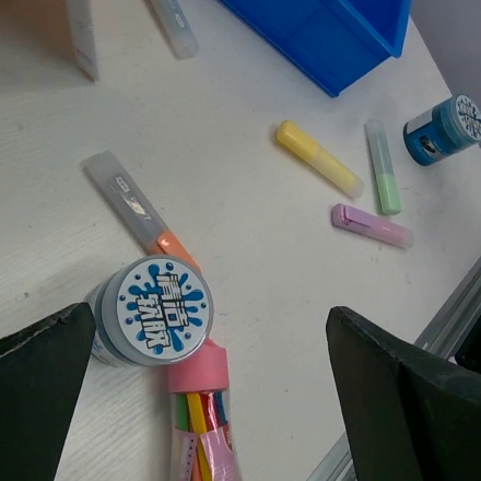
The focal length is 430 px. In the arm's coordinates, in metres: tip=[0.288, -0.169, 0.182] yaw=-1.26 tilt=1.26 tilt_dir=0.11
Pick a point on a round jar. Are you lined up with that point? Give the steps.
Round jar: pixel (152, 308)
Spot straight below the gripper: (113, 348)
Error right in the picture ≈ 0.019 m
Error up in the picture ≈ 0.022 m
Picture right, in the arm's axes = (cos(yaw), sin(yaw)) = (cos(-1.26), sin(-1.26)) = (0.306, -0.952)
Picture up, in the arm's axes = (-sin(yaw), cos(yaw)) = (0.952, 0.306)
Move = error right * picture right + error up * picture up = 0.019 * (0.306, -0.952) + 0.022 * (0.952, 0.306) = (0.027, -0.011) m
New position = tip + move = (0.288, -0.169) + (0.027, -0.011) = (0.315, -0.180) m
Length of the move = sqrt(0.027^2 + (-0.011)^2) = 0.029 m
Lined up (within 0.02 m)? 0.029 >= 0.02, so no
